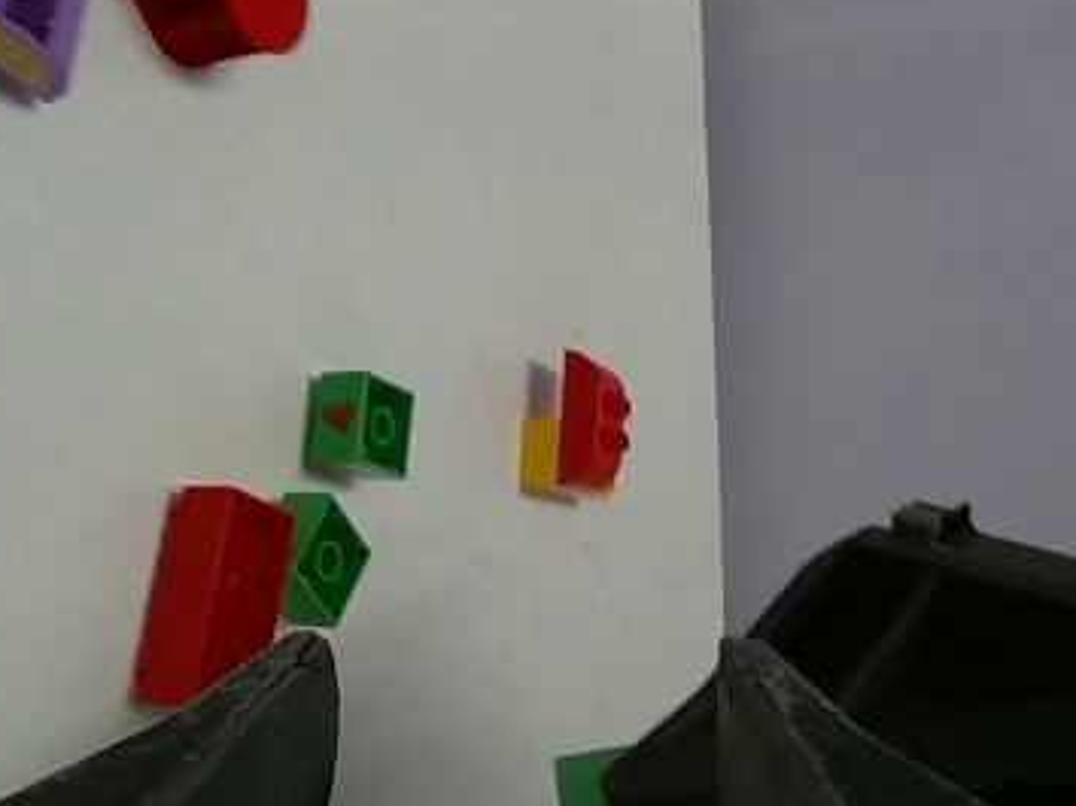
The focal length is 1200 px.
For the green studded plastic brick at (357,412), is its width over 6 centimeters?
no
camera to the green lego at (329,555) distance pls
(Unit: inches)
Around 15 inches.
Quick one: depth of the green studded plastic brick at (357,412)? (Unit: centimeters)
Looks like 40 centimeters.
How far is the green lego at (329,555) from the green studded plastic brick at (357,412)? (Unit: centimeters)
The distance is about 5 centimeters.
